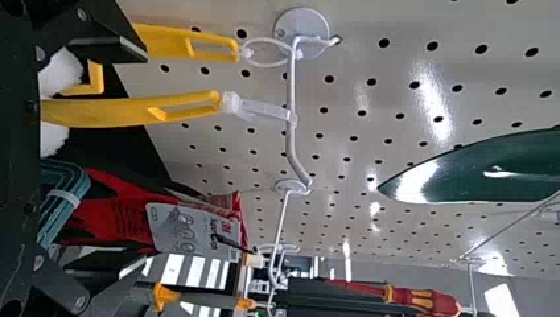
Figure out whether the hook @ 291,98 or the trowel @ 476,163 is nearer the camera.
The trowel.
